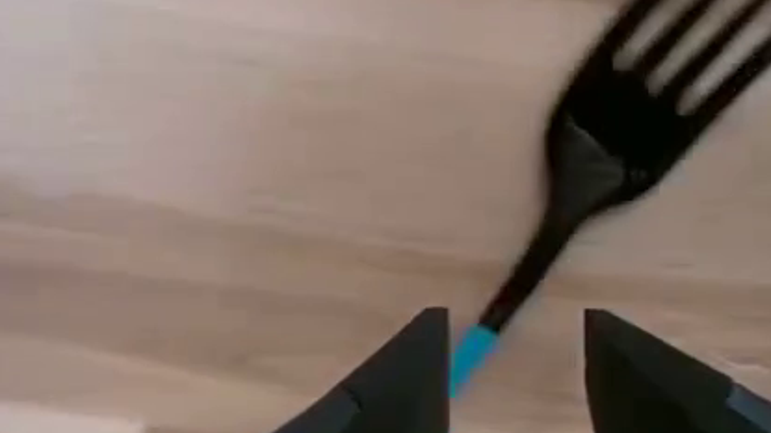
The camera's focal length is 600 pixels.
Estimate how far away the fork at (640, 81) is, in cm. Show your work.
Physical size ≈ 2.6 cm
Opposite edges: (600, 41), (697, 138)
Size in pixels = sqrt((697 - 600)^2 + (138 - 41)^2) = 137 px
Distance from the camera = focal length * physical size / size in pixels = 600 * 2.6 / 137 = 11.4 cm
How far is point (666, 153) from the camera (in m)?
0.113
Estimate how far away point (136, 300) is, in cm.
12.6
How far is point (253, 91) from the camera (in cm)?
11.1
